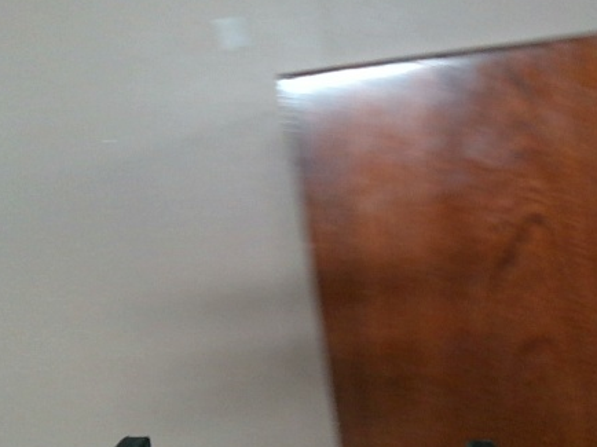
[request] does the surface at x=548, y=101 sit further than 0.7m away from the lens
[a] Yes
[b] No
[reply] b
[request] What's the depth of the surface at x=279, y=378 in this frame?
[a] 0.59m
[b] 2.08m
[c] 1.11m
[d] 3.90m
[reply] a
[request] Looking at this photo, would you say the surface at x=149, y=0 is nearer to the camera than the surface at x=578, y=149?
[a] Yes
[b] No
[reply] b
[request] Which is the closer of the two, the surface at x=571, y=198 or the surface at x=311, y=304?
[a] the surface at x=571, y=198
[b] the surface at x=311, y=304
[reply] a
